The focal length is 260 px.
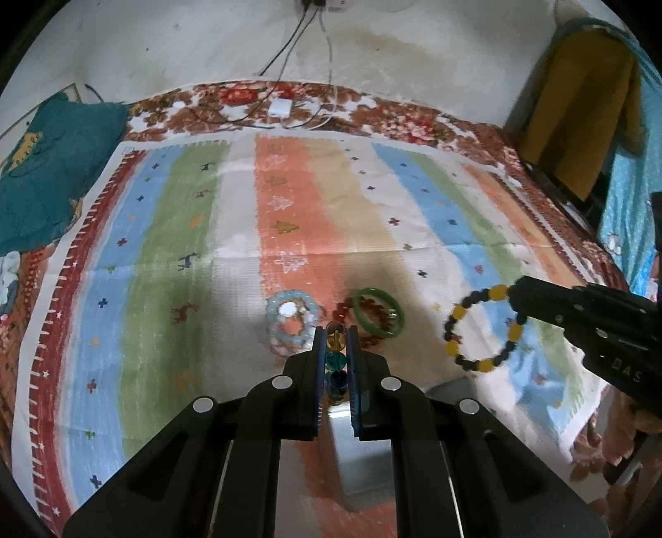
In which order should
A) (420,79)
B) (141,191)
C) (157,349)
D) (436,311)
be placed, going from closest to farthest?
1. (157,349)
2. (436,311)
3. (141,191)
4. (420,79)

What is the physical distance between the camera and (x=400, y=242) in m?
0.415

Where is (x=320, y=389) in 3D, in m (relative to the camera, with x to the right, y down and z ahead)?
(-0.005, 0.040, 0.080)

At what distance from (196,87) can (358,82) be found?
0.622 meters

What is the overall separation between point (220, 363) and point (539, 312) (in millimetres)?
280

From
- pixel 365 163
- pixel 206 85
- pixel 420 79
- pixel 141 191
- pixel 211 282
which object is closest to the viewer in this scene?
pixel 211 282

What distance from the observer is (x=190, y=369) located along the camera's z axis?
22.2cm

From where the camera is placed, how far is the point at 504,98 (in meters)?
0.868

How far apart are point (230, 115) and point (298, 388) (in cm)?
80.6

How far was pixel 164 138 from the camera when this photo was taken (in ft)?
1.653

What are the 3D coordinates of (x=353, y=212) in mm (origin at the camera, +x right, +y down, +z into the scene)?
(32, -108, 442)

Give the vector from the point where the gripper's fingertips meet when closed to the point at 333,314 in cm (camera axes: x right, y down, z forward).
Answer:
(-0.2, 1.5, 17.6)

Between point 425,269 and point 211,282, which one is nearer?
point 211,282

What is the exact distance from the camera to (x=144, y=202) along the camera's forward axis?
0.356m

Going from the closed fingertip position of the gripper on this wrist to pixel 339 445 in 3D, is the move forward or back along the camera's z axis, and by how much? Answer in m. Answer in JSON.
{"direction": "forward", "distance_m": 0.073}

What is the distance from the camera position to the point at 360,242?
1.297 feet

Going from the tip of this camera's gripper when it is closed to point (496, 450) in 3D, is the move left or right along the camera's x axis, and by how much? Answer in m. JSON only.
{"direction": "right", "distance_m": 0.045}

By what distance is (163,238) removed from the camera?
0.319 m

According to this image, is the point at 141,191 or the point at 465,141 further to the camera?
the point at 465,141

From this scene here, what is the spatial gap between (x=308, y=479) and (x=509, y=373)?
0.986ft

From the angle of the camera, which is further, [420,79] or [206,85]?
[420,79]

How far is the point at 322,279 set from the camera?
33.7 centimetres

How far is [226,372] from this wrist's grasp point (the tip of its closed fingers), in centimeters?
16.5

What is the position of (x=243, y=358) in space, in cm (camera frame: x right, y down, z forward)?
(-9.7, 9.0, 24.6)

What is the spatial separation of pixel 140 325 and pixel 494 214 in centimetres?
78.9

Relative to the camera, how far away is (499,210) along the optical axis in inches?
24.21

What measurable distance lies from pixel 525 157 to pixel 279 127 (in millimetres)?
1140
